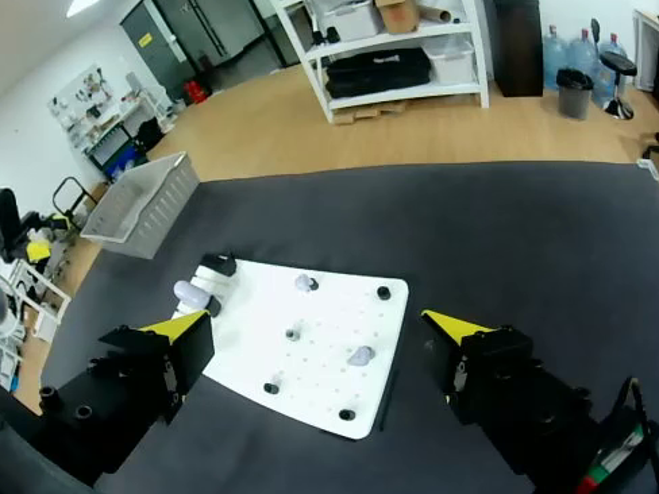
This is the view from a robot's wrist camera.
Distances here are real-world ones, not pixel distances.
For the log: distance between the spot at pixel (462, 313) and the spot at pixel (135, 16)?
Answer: 6.02m
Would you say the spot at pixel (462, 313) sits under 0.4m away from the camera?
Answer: Yes
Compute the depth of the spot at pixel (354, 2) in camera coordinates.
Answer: 1.30m
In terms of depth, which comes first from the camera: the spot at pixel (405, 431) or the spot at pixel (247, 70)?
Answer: The spot at pixel (405, 431)
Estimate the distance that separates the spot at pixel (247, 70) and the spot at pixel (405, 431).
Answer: 4.69m
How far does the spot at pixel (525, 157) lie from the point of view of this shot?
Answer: 1.19m
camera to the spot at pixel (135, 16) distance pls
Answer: 2.90m
